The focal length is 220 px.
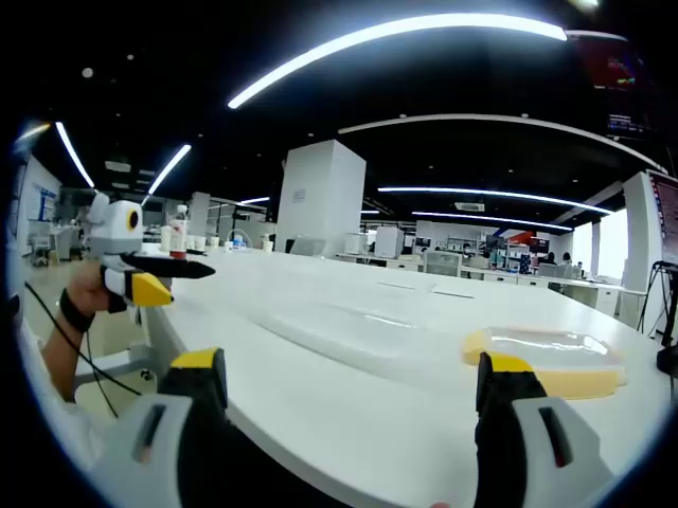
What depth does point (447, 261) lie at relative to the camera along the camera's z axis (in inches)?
82.57

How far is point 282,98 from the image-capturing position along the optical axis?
2.17 m

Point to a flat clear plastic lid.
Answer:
(350, 330)

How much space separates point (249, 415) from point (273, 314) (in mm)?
364

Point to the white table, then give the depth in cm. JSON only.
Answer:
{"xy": [319, 403], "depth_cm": 22.9}

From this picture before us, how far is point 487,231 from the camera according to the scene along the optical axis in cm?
446.2

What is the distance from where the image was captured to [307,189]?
3.11m

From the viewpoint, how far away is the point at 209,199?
4.51 meters

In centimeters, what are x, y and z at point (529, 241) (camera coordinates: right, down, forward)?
(423.6, -37.3, 404.8)

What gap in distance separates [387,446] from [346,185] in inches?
140.65

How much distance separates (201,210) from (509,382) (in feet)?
19.05

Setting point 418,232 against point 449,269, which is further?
point 418,232

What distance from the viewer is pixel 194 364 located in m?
0.07

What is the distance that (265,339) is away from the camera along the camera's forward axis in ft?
1.28

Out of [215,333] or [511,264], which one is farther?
[511,264]

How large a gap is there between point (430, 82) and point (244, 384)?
2.59 m

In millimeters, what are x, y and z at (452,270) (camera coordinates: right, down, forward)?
(1015, 129, 2060)

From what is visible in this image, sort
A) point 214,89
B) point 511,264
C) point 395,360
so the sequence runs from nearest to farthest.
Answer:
1. point 395,360
2. point 214,89
3. point 511,264

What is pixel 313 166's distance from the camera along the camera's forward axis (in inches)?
122.22
